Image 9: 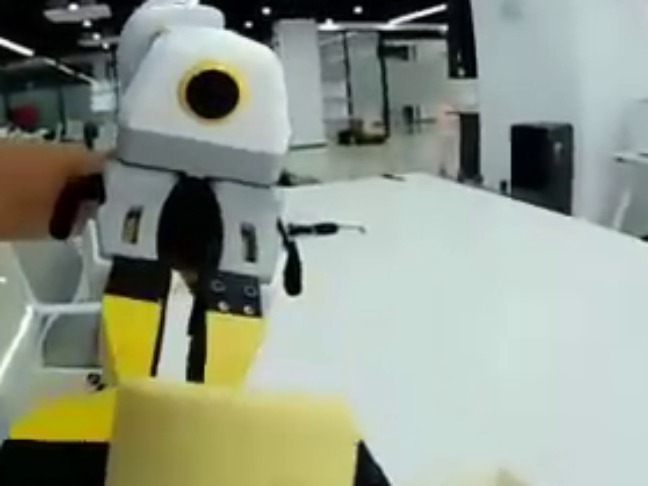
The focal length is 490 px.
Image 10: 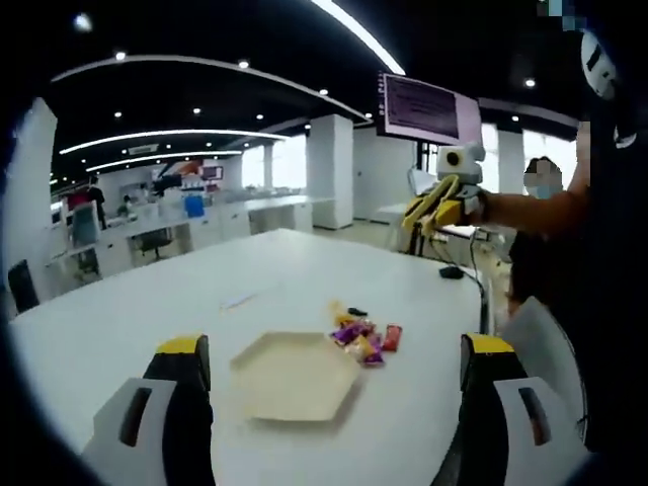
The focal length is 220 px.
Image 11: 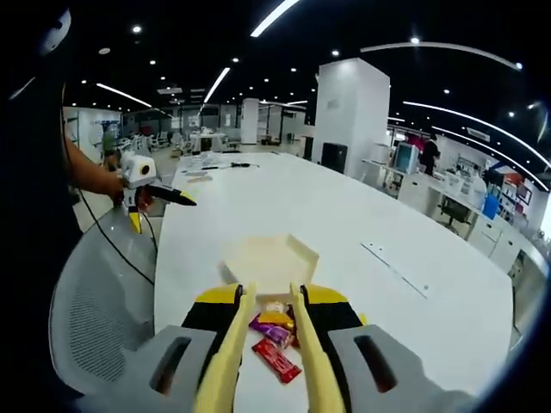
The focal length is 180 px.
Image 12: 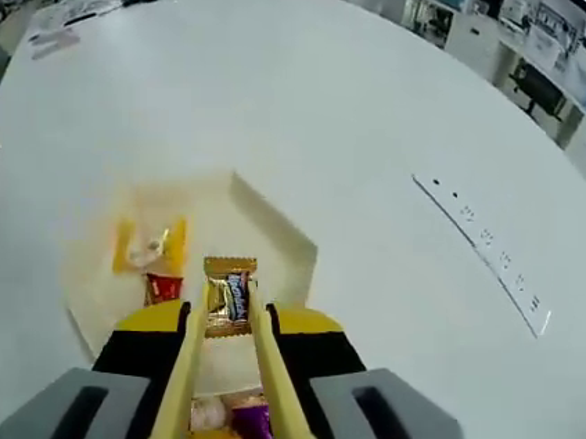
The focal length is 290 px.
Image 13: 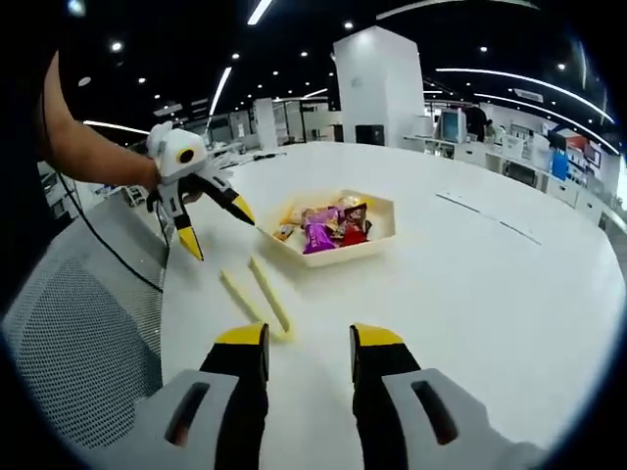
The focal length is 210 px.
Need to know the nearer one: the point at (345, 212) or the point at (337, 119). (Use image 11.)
point at (345, 212)
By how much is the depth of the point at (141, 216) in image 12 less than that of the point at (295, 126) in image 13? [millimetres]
5621
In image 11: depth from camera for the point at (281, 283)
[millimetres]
364
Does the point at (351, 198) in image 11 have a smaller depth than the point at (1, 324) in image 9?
yep
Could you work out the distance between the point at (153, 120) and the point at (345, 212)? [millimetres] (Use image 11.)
7235
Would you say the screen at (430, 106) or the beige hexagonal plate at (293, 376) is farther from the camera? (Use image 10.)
screen
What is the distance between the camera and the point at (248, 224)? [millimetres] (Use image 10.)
2612
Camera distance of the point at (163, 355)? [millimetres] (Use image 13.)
149
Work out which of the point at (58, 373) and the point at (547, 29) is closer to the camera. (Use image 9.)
point at (58, 373)
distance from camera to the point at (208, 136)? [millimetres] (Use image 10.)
4757
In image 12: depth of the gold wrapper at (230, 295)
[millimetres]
129
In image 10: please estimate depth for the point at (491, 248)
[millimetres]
3151
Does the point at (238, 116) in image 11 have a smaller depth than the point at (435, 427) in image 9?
nope
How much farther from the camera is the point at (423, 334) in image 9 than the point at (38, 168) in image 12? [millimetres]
478
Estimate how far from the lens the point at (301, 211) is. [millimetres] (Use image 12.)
311
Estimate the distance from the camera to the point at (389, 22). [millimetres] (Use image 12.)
805
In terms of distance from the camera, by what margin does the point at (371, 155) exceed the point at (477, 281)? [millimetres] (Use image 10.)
4239
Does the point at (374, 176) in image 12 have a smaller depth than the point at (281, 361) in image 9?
yep
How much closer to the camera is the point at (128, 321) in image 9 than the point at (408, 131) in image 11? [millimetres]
4614
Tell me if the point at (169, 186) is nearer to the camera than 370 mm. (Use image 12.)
yep
